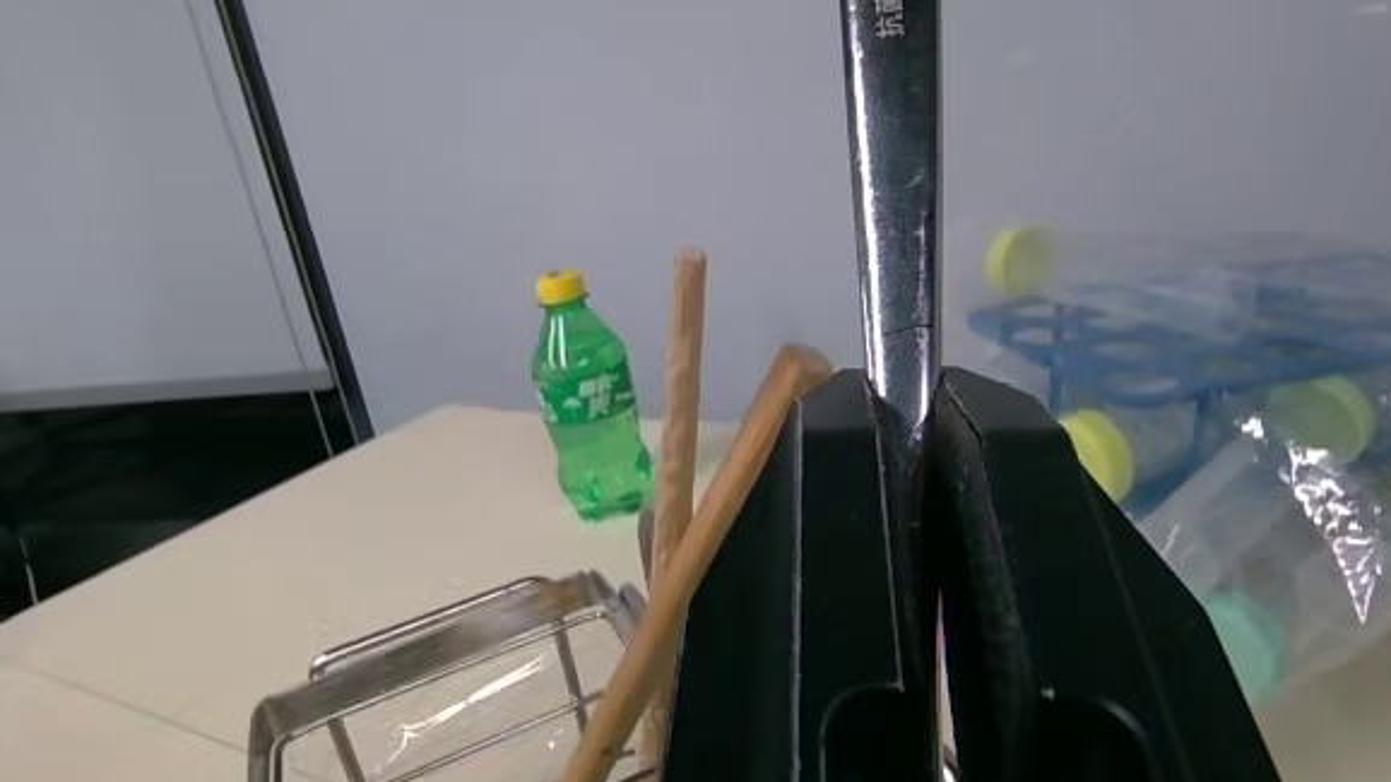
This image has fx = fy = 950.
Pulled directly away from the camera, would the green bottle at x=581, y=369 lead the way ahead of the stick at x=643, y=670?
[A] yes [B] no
[A] yes
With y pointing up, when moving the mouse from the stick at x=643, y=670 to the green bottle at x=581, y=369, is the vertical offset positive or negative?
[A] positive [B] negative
[A] positive
